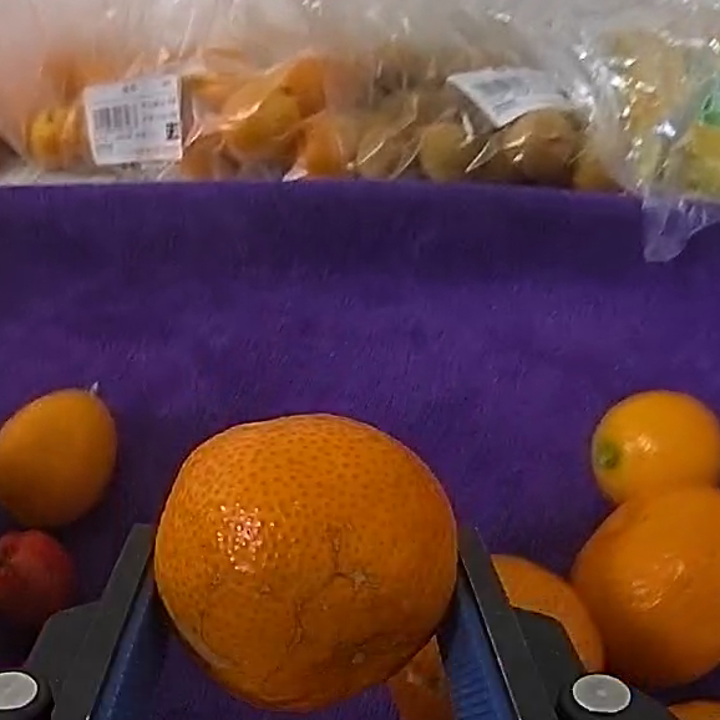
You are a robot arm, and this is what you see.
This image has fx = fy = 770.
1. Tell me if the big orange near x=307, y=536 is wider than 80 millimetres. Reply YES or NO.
NO
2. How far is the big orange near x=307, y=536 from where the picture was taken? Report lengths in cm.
Around 9.3 centimetres.
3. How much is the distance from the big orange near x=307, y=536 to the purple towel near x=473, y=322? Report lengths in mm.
160 millimetres
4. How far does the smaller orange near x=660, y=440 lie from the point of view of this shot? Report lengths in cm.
It's 16.4 centimetres away.
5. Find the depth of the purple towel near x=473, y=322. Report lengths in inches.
Estimated at 9.5 inches.
